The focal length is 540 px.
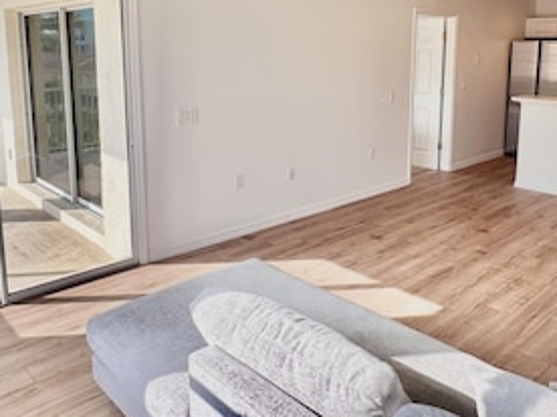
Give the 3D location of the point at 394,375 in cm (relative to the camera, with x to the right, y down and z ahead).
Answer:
(31, 42, 147)

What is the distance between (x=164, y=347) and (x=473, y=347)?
1676 millimetres

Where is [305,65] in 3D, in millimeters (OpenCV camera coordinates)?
(255, -1319, 4710)

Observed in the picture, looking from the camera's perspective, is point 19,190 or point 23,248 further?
point 19,190

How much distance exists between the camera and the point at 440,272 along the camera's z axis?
3.88 meters

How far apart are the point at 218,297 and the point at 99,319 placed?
31.3 inches

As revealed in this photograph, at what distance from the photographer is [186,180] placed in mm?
4179

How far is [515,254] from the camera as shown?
13.7 ft

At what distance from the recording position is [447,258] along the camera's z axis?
13.5ft

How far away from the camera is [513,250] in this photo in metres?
4.25

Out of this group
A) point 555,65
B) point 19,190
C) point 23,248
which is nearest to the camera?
point 23,248

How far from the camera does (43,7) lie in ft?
14.2

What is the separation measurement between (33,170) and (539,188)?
208 inches

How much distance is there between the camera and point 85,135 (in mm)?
4630

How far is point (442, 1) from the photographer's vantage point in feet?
19.5

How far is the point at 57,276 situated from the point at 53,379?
3.85 ft

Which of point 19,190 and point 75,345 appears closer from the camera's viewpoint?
point 75,345

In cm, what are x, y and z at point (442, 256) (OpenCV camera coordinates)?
(128, 34, 416)

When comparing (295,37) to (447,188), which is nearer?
(295,37)

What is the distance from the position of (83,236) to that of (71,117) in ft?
3.42

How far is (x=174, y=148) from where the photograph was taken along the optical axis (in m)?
4.05

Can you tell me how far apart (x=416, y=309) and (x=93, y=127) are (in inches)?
113

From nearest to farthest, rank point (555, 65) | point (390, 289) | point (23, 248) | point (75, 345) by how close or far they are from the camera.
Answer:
1. point (75, 345)
2. point (390, 289)
3. point (23, 248)
4. point (555, 65)
